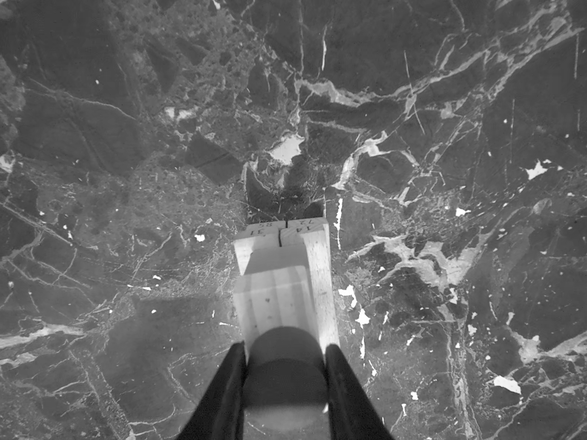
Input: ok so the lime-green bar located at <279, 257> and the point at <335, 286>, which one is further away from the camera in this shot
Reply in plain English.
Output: Depth comparison of the lime-green bar located at <279, 257> and the point at <335, 286>: the farther is the point at <335, 286>.
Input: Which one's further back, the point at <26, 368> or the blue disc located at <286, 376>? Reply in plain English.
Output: From the camera's viewpoint, the farther of the point at <26, 368> and the blue disc located at <286, 376> is the point at <26, 368>.
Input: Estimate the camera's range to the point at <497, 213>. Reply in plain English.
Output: In camera coordinates, the point at <497, 213> has a depth of 16.5 cm.
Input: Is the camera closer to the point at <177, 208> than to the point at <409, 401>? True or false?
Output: True.
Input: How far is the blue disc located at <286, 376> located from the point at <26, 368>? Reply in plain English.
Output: Going straight from the blue disc located at <286, 376> to the point at <26, 368> covers 23.6 cm.
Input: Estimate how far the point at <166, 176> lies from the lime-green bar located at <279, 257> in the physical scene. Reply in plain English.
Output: The lime-green bar located at <279, 257> and the point at <166, 176> are 9.1 cm apart.
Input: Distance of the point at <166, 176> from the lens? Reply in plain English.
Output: The point at <166, 176> sits 15.3 cm from the camera.
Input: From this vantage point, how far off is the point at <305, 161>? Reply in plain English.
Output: From where the picture was taken, the point at <305, 161> is about 15.3 cm away.
